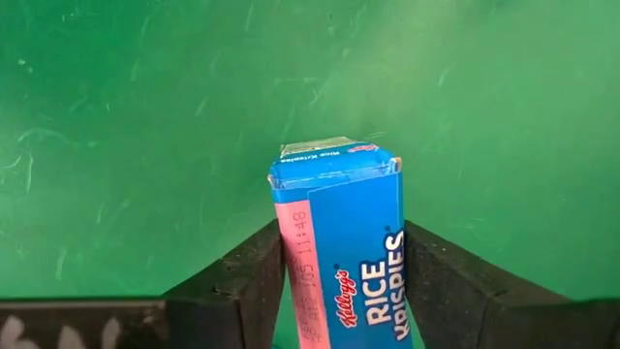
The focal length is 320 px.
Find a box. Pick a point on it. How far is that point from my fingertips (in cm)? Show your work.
Where the fingertips would meet: pixel (341, 232), depth ≈ 11.0 cm
Box: pixel (334, 174), depth ≈ 8.4 cm
Forward = object depth − fingertip depth = 8.4 − 11.0 = -2.6 cm
Right of the fingertips ≈ -0.4 cm
Down from the fingertips ≈ -2.0 cm
Total distance = √(forward² + right² + down²) = √((-2.6)² + (-0.4)² + (-2.0)²) = 3.3 cm
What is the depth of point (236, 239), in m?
0.215
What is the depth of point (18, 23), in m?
0.189
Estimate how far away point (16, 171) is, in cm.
20.3
